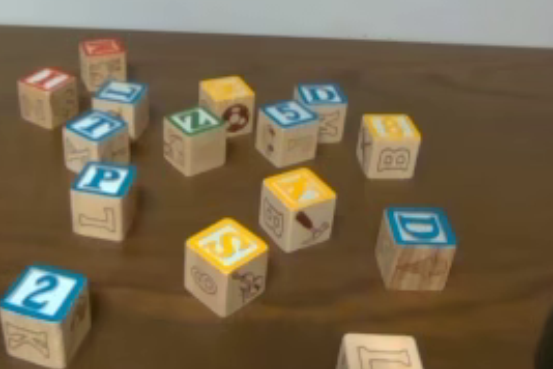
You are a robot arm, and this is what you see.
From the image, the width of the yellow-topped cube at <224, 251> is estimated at 42mm.
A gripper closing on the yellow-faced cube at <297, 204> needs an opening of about 39mm.
